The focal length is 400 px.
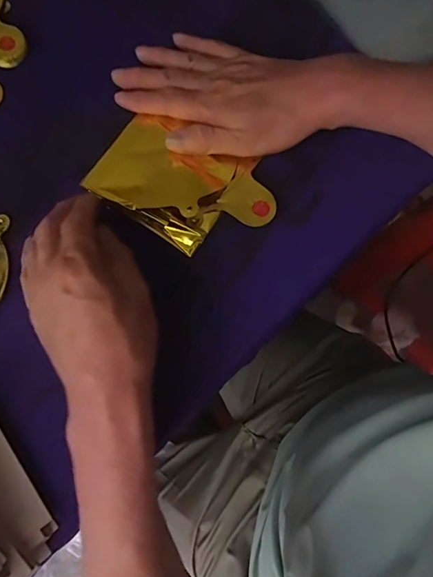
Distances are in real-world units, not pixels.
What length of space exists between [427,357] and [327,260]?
75.1 centimetres

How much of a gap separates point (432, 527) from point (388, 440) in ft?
0.24

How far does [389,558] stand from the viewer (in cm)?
30.0

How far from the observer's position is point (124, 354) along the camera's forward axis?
26.7cm

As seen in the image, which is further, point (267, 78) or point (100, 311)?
point (267, 78)

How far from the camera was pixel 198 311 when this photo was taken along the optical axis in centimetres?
38.9

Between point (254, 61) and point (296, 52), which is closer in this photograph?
point (254, 61)

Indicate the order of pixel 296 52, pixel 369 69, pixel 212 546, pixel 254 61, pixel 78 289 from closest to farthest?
pixel 78 289, pixel 369 69, pixel 254 61, pixel 296 52, pixel 212 546

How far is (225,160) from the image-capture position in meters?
0.37

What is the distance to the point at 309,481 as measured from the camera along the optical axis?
39.4cm

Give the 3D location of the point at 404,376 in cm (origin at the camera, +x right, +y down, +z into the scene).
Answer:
(23.2, 10.9, 50.2)

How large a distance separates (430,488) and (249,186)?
27.5 cm

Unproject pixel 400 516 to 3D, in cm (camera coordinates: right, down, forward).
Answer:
(13.9, 17.3, 31.0)

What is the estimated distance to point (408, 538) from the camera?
0.29m

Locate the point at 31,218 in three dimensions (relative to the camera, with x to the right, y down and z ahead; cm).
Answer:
(-16.6, -6.3, 36.1)

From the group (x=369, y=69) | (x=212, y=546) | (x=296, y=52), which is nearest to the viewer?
(x=369, y=69)

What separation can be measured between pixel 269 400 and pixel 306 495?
16.2 centimetres

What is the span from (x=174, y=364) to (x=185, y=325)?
3.8cm

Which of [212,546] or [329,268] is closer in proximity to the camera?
[329,268]

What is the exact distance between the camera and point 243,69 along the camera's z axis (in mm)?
351

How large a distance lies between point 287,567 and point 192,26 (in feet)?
1.84

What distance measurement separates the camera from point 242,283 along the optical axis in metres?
0.39

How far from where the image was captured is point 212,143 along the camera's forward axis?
35.3cm
